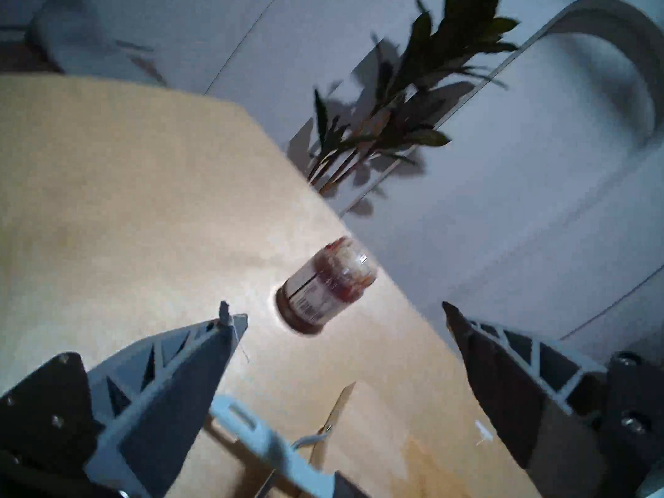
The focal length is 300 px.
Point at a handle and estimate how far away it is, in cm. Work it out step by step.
Position in the image: (264, 442)
Edges: (263, 461), (282, 436)
Apparent span = √((282 - 263)² + (461 - 436)²) = 31 px
Actual span ≈ 1.9 cm
Depth = focal length · actual span / apparent span = 300 · 1.9 / 31 = 18.4 cm
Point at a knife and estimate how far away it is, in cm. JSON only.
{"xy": [330, 489], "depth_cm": 17.8}
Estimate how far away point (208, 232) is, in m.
0.28
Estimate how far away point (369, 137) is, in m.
1.30
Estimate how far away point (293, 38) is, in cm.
173.4
